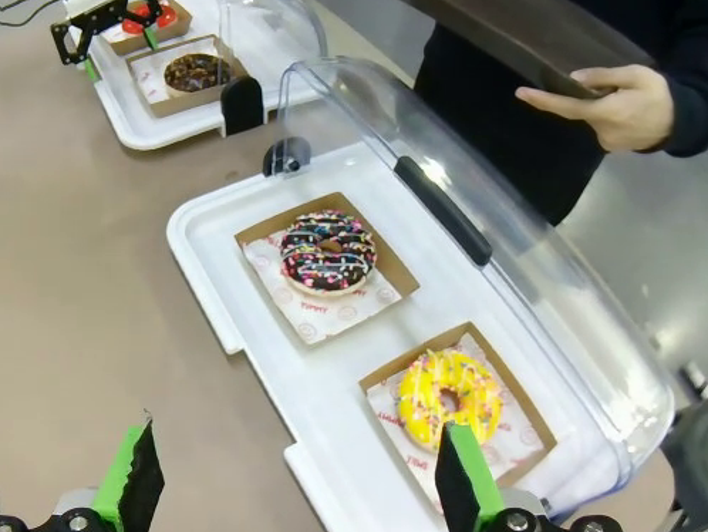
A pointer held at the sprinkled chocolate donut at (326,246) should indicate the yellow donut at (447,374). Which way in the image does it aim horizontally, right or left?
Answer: Right
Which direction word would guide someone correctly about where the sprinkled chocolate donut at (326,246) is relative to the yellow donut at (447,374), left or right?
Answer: Left
